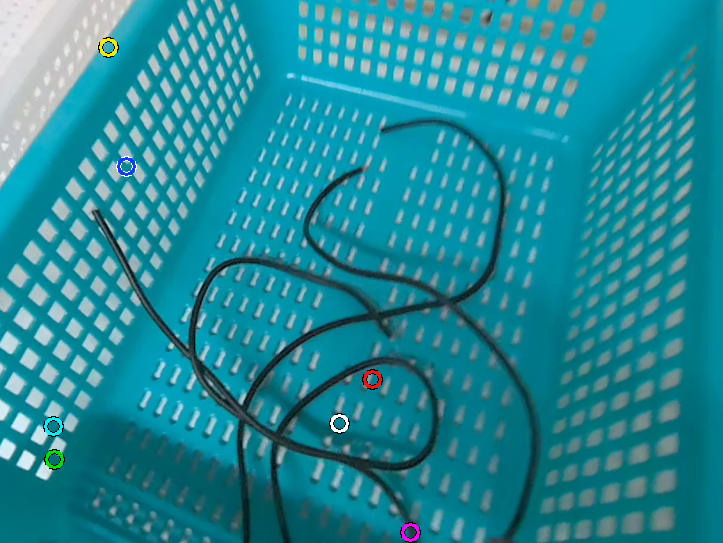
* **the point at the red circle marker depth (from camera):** 29.6 cm
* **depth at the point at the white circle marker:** 28.6 cm
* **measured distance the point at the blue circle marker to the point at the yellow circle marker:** 5.1 cm
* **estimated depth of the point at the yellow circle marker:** 25.3 cm
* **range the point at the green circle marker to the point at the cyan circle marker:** 1.5 cm
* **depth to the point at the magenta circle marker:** 26.3 cm
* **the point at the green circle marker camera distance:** 25.4 cm
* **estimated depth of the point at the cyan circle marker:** 25.0 cm
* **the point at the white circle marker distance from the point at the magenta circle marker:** 5.2 cm
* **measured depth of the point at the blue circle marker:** 26.8 cm
